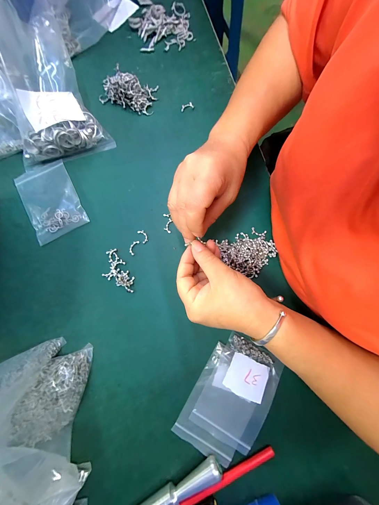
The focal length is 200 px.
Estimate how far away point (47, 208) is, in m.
0.297
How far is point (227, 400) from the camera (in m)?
0.246
